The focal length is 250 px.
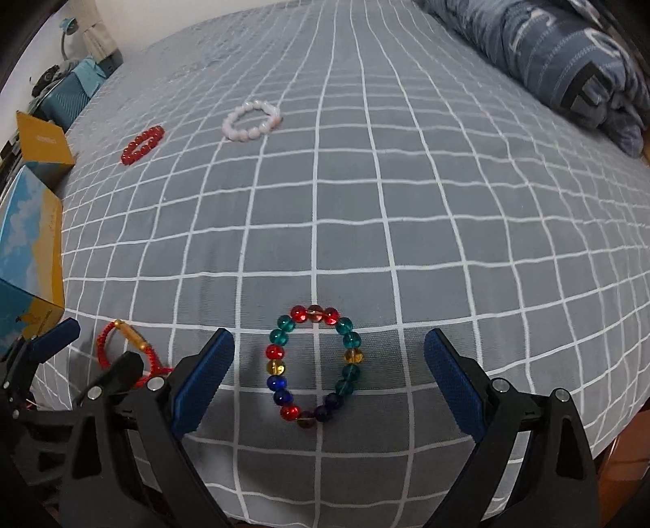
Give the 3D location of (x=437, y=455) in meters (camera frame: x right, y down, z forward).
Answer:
(0.058, 0.106, 0.100)

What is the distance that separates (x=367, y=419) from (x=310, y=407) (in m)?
0.032

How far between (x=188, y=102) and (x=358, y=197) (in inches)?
13.76

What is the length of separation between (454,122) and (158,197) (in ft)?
1.024

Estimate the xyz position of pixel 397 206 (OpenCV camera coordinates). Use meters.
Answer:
(0.047, -0.042, 0.173)

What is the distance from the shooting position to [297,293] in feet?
0.498

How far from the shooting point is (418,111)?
224mm

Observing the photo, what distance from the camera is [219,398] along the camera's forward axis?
12.4cm

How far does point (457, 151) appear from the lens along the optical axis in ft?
0.639

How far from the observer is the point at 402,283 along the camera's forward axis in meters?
0.150

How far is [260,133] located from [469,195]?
0.199 metres

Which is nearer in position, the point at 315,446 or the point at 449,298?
the point at 315,446

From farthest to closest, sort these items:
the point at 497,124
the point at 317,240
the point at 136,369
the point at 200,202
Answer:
the point at 497,124
the point at 200,202
the point at 317,240
the point at 136,369

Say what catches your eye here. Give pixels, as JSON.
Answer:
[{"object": "colorful bead bracelet", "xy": [315, 365]}]

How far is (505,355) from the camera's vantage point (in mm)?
125

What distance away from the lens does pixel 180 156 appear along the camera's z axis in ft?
0.711

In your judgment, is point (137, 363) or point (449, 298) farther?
point (449, 298)

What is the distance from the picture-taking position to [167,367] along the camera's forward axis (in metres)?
0.131
